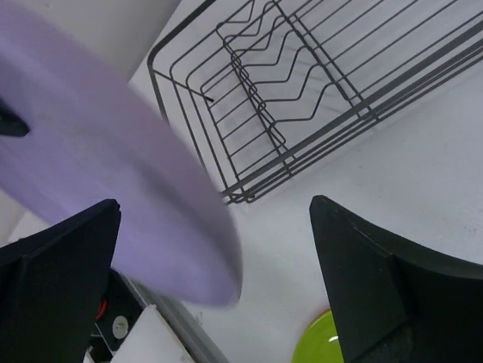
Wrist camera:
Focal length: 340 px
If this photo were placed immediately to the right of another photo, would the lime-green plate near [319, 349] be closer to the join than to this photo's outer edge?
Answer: no
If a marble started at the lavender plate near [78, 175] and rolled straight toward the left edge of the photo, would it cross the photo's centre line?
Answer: no
